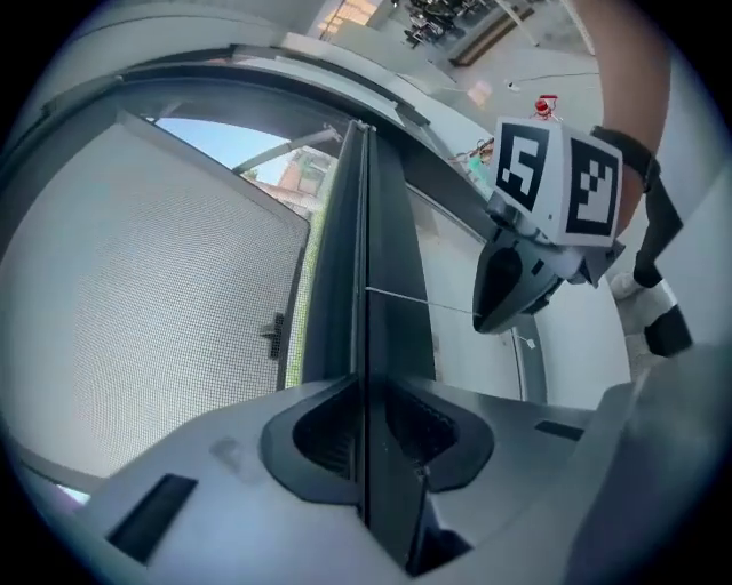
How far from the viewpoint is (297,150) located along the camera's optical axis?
349 millimetres

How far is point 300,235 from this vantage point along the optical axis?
1.781 ft

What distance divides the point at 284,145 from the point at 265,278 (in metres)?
0.353

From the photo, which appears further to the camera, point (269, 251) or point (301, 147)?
point (269, 251)

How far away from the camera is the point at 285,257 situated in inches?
19.36

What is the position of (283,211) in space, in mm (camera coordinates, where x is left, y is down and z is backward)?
(276, -259, -497)

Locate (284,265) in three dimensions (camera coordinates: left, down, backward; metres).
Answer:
(0.251, -0.078, -0.483)

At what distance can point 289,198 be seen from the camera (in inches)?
19.31

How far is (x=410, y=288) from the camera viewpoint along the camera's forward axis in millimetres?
165

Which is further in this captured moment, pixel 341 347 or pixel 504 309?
pixel 504 309

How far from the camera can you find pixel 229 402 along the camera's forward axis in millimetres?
282

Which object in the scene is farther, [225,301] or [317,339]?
[225,301]

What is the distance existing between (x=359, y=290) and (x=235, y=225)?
0.472 m

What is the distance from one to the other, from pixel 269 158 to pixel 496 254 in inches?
21.50

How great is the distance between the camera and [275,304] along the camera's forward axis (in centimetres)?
43.6

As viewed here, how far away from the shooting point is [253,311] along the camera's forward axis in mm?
386

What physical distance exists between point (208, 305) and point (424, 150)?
2.109 ft
